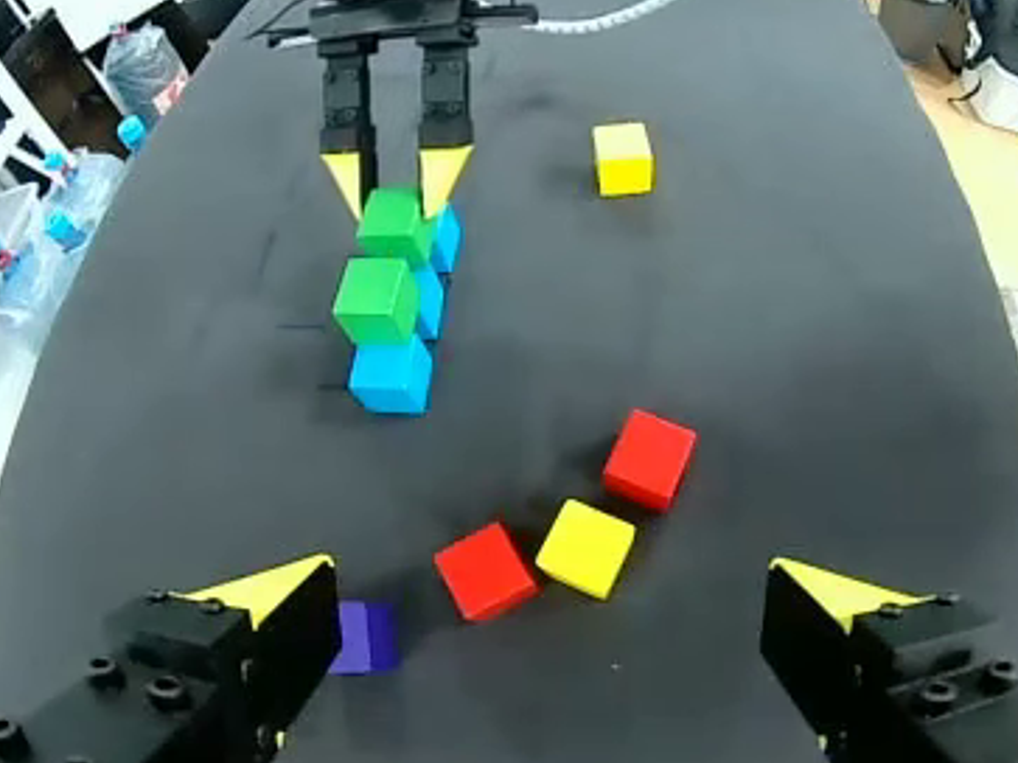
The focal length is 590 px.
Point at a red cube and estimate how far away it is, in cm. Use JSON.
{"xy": [649, 458], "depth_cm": 23.6}
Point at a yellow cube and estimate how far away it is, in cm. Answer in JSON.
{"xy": [587, 548], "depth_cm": 22.1}
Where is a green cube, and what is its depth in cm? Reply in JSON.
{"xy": [382, 298], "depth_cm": 25.0}
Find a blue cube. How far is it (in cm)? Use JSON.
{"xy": [394, 374], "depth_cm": 26.5}
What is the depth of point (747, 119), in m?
0.366
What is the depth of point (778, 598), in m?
0.100
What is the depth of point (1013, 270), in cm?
111.4
